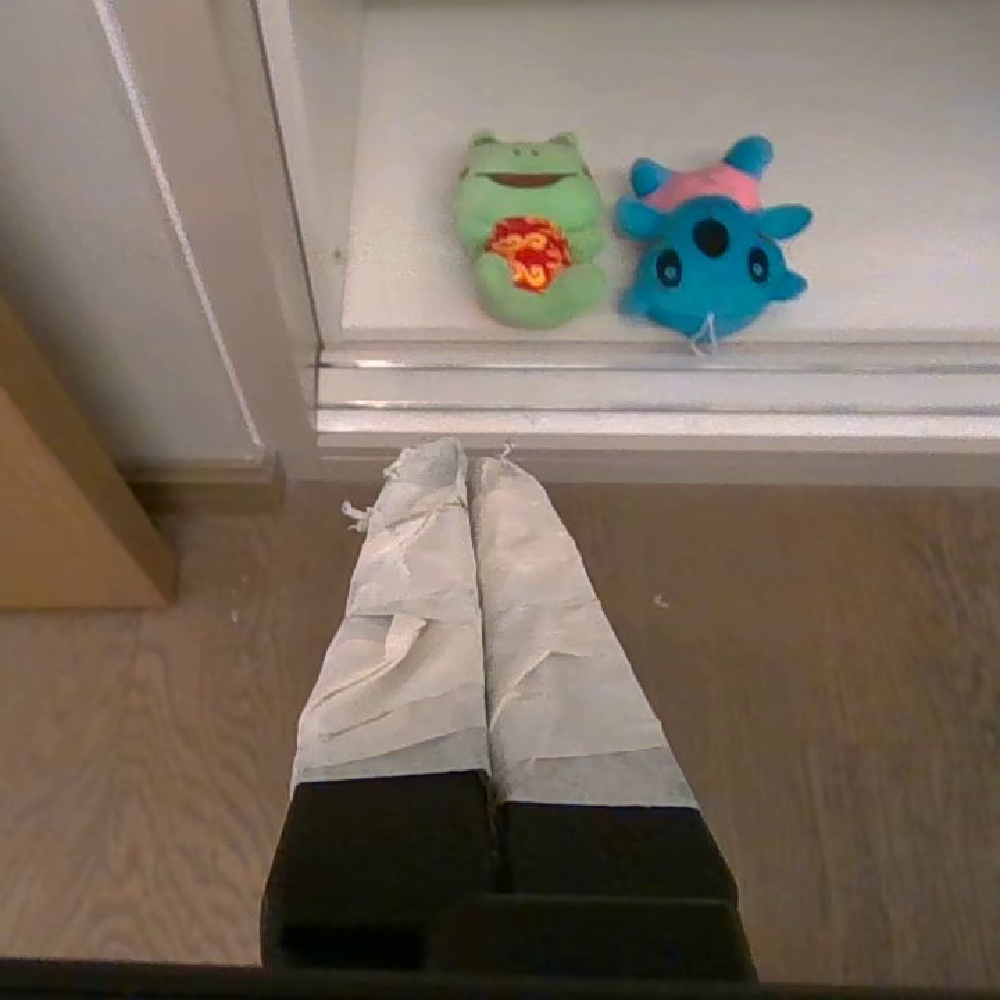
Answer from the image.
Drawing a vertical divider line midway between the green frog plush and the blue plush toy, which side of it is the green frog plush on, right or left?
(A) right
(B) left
B
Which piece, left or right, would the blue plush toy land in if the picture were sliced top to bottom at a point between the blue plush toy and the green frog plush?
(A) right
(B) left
A
